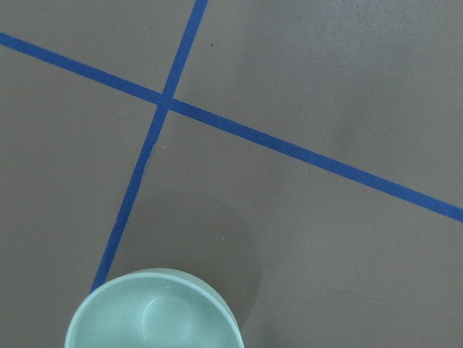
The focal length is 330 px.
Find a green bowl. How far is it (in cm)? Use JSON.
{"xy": [156, 307], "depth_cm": 28.2}
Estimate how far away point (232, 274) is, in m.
0.285
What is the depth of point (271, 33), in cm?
26.9
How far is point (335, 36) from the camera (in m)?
0.265
